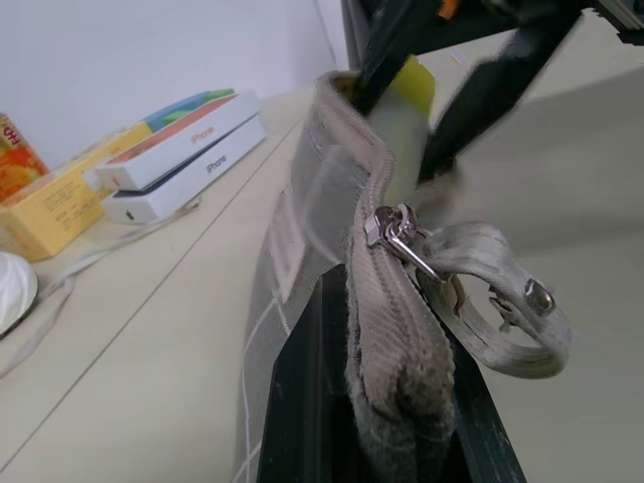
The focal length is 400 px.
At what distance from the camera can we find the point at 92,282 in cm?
32.3

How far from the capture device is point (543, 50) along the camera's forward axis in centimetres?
13.4

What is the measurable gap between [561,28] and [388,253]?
12.1 centimetres

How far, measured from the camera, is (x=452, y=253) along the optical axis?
0.06m

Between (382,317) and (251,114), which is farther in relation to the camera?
(251,114)

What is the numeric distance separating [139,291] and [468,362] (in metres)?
0.27

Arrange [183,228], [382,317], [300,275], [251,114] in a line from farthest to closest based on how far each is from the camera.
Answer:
[251,114], [183,228], [300,275], [382,317]

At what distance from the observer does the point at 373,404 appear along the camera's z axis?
55 millimetres

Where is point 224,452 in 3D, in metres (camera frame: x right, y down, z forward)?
(-0.037, 0.081, 0.153)

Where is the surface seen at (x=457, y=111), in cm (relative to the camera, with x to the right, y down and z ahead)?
(4.9, -4.8, 14.3)

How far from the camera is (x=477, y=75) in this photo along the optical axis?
0.460 ft

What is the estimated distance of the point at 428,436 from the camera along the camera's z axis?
0.06 m

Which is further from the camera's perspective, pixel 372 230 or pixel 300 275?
pixel 300 275

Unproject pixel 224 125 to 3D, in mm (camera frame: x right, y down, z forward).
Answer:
(-106, -132, 439)

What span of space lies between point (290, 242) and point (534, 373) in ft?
0.28

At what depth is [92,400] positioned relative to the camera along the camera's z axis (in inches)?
8.10

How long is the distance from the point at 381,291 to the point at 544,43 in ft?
0.41

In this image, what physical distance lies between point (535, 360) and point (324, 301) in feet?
0.13

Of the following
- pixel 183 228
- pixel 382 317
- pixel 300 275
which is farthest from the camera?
pixel 183 228

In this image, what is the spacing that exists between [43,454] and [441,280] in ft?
0.71

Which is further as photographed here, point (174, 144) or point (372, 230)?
point (174, 144)

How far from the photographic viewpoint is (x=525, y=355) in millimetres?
70

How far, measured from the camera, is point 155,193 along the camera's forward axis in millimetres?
368
